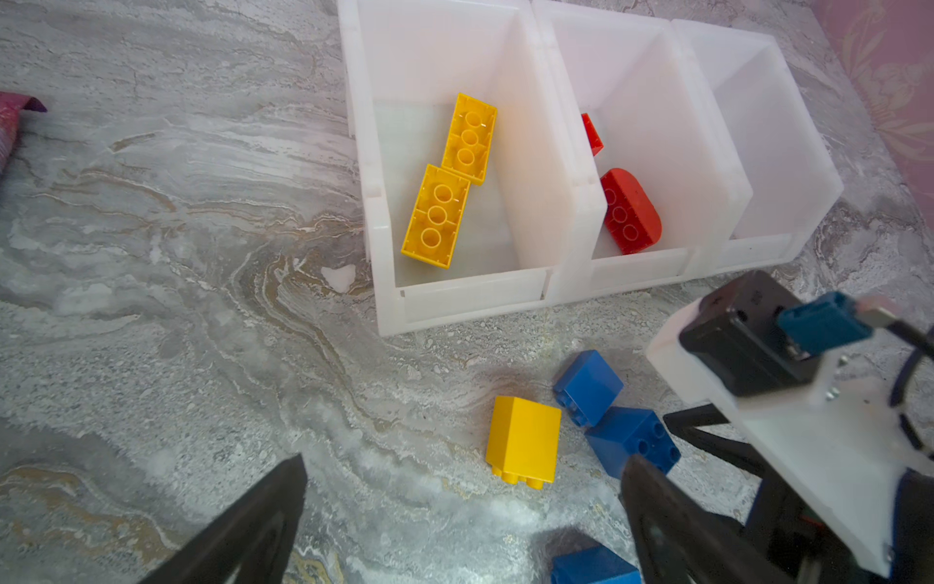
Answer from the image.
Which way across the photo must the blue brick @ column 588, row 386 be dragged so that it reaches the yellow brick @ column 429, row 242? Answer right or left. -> Left
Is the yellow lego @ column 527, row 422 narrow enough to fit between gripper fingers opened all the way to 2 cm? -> Nope
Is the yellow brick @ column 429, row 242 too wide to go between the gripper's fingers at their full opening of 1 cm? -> Yep
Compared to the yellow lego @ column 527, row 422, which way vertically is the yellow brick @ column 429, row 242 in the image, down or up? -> Up
